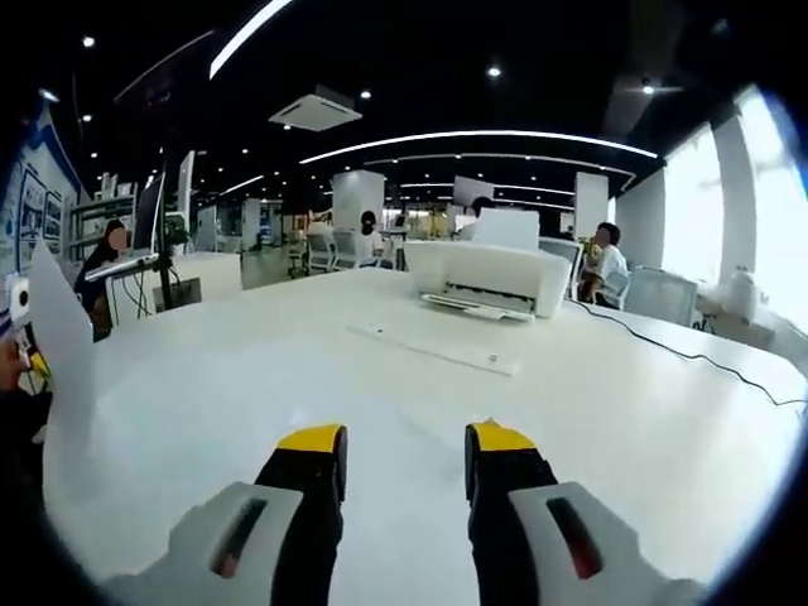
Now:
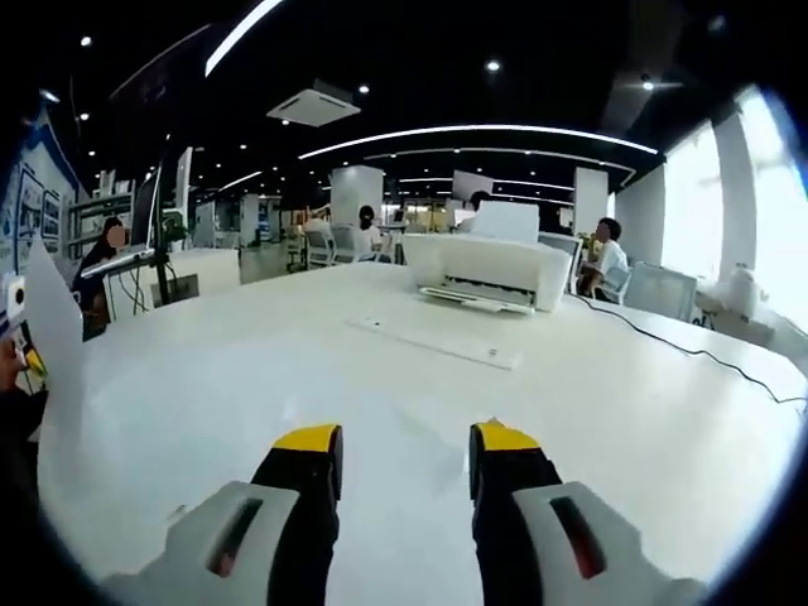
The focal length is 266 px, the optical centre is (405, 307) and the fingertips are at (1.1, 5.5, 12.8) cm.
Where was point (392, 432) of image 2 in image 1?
[394, 435]
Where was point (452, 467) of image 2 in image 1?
[454, 469]
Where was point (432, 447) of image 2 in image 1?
[434, 450]
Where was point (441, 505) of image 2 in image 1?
[439, 507]
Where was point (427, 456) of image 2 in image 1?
[428, 458]
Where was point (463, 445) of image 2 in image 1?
[460, 445]
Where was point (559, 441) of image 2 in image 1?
[558, 446]
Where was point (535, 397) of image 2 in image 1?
[534, 402]
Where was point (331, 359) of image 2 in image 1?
[335, 364]
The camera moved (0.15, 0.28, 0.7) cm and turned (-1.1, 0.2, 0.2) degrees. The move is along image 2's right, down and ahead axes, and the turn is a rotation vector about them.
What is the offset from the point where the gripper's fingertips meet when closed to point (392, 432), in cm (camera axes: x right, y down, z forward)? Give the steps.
In image 1: (394, 435)
Lens distortion: small
With the camera's turn undone = (394, 435) rotated by (1.1, -0.2, -0.2) degrees = (394, 429)
Parallax in y = 429 - 432 = -3 px, too small to triangulate
Depth ≈ 20.8 cm
Right of the camera ≈ -1.1 cm
Down from the camera ≈ 10.6 cm
From the fingertips = (right, down, depth) - fingertips = (-1.1, 10.6, 20.8) - (1.1, 5.5, 12.8) = (-2.2, 5.1, 8.0) cm
Between the fingers? no
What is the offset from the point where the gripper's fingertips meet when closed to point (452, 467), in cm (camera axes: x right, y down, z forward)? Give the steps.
In image 1: (454, 469)
Lens distortion: too large to triangulate
Depth ≈ 17.1 cm
Right of the camera ≈ 3.6 cm
Down from the camera ≈ 12.1 cm
From the fingertips = (right, down, depth) - fingertips = (3.6, 12.1, 17.1) - (1.1, 5.5, 12.8) = (2.5, 6.6, 4.3) cm
Between the fingers? no
